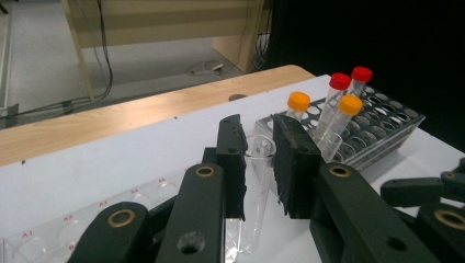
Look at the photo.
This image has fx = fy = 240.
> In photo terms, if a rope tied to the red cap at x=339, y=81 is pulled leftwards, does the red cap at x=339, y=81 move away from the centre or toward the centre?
toward the centre
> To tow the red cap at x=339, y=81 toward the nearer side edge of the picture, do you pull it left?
no
